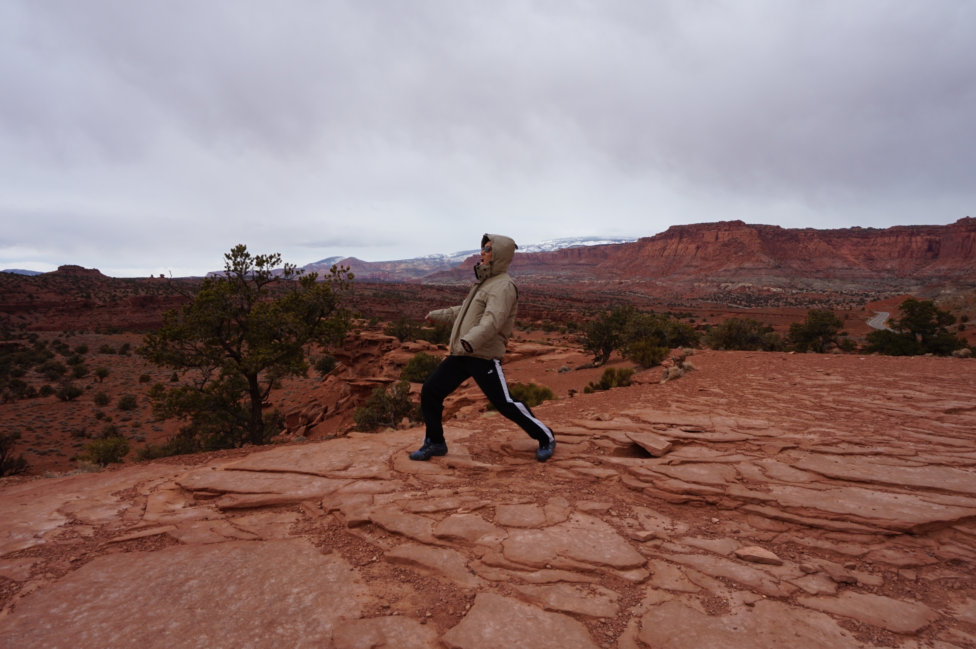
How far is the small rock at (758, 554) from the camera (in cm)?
267.4
